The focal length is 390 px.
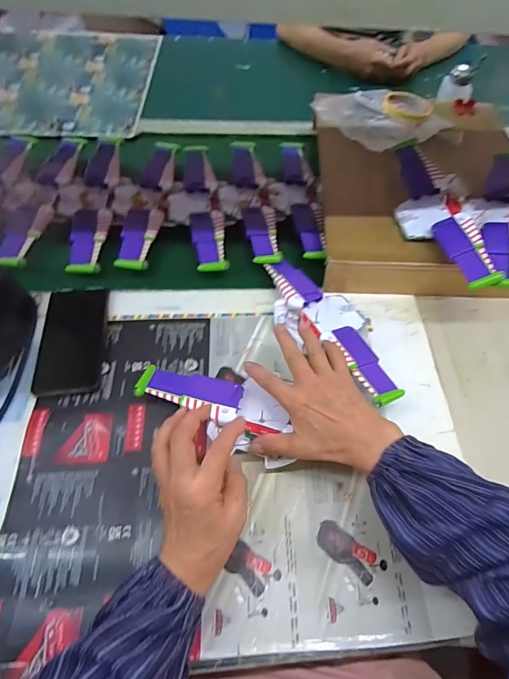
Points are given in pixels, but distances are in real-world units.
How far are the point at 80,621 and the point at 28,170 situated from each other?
2.166 feet

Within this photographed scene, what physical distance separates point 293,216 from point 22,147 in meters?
0.476

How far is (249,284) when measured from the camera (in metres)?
0.623

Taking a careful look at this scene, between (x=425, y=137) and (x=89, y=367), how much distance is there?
658 mm

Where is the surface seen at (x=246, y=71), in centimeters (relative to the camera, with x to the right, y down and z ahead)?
(-0.9, -59.8, 93.7)

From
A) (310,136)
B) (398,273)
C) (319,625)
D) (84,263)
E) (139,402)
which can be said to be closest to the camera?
(319,625)

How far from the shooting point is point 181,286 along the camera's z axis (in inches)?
24.04

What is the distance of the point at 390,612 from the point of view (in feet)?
1.109

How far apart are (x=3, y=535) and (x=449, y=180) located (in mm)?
689

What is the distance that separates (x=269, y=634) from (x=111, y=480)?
22.2 cm

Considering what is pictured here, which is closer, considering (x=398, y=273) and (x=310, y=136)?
(x=398, y=273)

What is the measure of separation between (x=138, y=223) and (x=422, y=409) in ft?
1.600

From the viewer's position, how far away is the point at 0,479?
425 millimetres

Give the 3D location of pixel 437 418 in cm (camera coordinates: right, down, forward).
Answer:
(22.8, 9.9, 44.9)

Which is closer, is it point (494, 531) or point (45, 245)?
point (494, 531)

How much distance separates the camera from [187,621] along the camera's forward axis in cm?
30.7

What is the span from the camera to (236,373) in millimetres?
491

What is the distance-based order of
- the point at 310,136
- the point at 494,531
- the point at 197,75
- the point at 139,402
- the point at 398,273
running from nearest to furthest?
1. the point at 494,531
2. the point at 139,402
3. the point at 398,273
4. the point at 310,136
5. the point at 197,75

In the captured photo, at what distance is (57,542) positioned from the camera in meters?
0.388

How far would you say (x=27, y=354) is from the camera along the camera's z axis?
1.672ft

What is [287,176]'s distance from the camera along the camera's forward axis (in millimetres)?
681

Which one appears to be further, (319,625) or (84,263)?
(84,263)

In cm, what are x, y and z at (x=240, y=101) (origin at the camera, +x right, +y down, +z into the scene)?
(-2.3, -51.3, 90.1)
